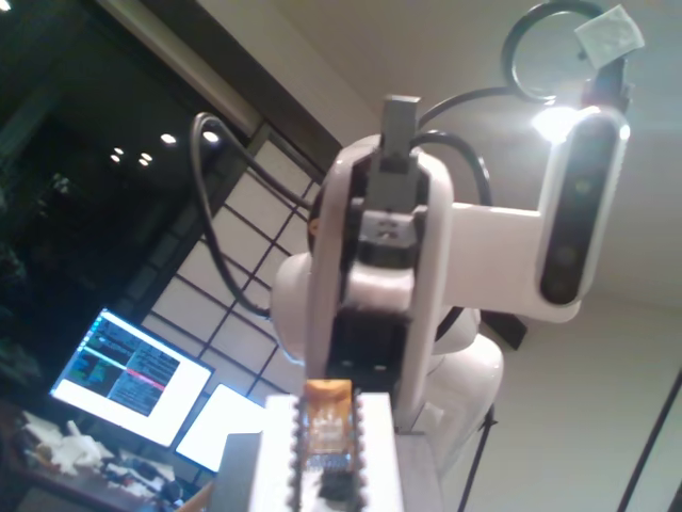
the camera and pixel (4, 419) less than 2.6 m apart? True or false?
True.
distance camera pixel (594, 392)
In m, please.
Approx. 3.23 m.
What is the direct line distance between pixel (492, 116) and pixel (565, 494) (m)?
Approx. 1.74 m.
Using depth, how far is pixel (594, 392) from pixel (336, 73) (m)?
Approx. 2.08 m.
